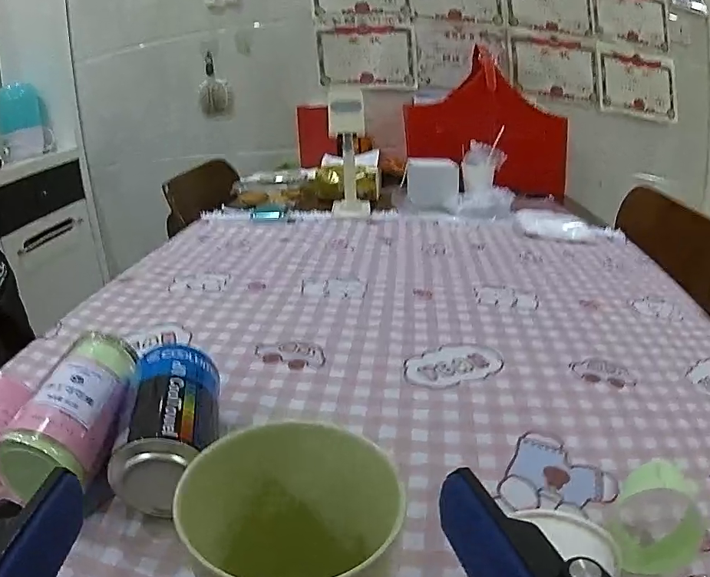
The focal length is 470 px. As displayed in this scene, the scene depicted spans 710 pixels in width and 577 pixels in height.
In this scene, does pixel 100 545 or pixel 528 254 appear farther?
pixel 528 254

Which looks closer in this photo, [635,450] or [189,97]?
[635,450]

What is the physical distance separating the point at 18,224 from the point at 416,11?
4.305ft

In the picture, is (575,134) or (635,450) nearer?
(635,450)

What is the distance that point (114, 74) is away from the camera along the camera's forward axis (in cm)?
131.3

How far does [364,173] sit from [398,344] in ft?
1.949

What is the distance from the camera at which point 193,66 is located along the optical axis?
1292 millimetres

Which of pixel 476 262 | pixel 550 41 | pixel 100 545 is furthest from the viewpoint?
pixel 550 41

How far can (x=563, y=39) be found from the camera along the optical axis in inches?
45.14

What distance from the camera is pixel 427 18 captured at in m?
1.181

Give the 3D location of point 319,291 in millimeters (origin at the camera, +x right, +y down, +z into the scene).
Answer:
(-42, 4, 567)

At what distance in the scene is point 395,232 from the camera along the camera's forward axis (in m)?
0.791

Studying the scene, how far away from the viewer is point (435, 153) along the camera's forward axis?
1.147m

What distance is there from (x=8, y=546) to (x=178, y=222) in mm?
905

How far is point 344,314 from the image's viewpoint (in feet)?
1.684

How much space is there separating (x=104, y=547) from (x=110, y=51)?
1562 millimetres

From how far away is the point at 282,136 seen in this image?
1361 millimetres

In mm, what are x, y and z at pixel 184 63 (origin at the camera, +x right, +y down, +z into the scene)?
(-488, -716, 1290)

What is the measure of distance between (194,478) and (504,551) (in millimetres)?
116

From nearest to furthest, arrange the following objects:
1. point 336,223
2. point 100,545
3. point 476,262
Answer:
point 100,545 < point 476,262 < point 336,223

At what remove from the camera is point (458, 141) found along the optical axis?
43.90 inches

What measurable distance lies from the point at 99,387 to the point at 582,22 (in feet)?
4.828

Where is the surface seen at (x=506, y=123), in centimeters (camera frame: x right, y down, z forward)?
(38.3, -40.3, 107.7)
